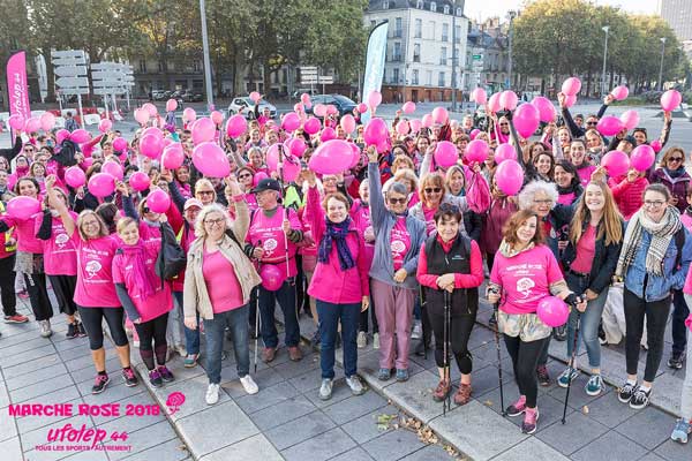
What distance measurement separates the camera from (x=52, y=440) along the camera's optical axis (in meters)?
4.16

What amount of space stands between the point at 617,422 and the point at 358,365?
2.17 metres

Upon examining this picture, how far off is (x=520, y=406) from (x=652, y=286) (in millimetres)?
1318

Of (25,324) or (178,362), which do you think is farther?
(25,324)

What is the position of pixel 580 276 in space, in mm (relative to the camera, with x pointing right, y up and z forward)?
(1841, -357, 4102)

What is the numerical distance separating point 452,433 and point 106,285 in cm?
311

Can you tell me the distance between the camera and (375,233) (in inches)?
175

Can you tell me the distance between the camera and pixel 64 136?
9953 millimetres

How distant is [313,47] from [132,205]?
110 feet

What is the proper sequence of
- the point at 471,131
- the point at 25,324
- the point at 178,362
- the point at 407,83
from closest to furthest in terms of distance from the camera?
1. the point at 178,362
2. the point at 25,324
3. the point at 471,131
4. the point at 407,83

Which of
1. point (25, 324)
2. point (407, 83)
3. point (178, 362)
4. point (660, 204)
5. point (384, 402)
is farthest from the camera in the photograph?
point (407, 83)

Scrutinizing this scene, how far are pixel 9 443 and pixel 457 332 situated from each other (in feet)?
11.9

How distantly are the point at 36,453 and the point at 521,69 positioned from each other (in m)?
64.5

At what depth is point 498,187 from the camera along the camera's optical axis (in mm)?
4730

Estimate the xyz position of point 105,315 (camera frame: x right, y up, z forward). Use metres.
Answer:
(-2.13, -0.75, 4.62)

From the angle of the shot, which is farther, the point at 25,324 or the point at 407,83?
the point at 407,83

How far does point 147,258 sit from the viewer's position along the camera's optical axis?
4477mm

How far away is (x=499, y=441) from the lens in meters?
3.72

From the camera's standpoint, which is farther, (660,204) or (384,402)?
(384,402)

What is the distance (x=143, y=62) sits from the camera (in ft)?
201

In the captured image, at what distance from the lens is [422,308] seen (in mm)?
4844

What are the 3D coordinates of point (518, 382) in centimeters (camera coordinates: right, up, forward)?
(129, -113, 390)

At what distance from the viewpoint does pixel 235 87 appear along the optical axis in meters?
41.8
